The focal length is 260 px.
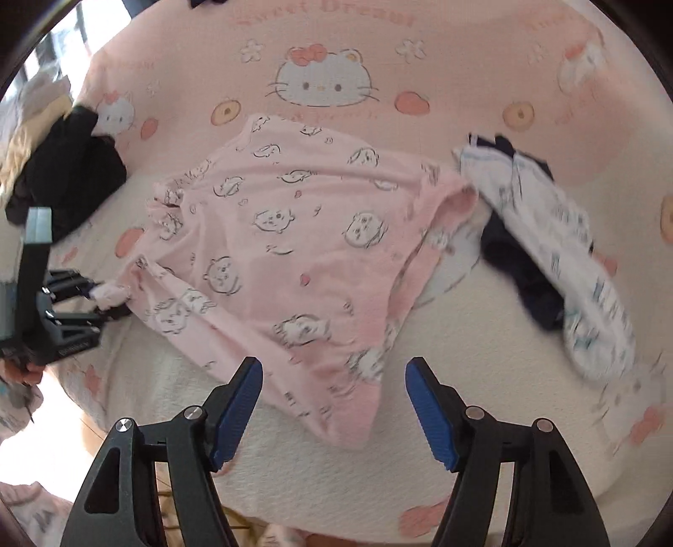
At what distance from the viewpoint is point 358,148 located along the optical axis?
28.1 cm

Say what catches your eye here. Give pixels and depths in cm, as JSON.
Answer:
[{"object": "blue-white cloth", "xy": [547, 253], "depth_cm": 16.9}, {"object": "blanket", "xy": [393, 470], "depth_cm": 14.2}]

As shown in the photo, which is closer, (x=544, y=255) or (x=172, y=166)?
(x=544, y=255)

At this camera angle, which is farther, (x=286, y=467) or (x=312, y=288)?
(x=312, y=288)

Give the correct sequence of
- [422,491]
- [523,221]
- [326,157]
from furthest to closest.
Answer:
[326,157], [523,221], [422,491]

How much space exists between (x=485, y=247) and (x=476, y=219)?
4.3 cm

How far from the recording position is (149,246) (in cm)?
23.9

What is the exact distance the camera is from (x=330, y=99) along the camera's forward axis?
359mm

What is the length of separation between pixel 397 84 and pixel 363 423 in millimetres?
481

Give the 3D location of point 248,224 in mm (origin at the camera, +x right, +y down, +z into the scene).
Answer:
(-83, -61, 237)

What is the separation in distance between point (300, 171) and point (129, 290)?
0.234m

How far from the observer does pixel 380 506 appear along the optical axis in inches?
5.07

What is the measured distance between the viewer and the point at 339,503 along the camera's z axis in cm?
13.3

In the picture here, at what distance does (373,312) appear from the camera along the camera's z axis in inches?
7.55

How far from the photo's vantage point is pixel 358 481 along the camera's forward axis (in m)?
0.140

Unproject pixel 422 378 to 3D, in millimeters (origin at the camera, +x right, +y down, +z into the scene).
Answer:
(34, 35, 90)

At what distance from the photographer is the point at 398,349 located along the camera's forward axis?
184mm

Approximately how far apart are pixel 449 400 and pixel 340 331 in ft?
0.383
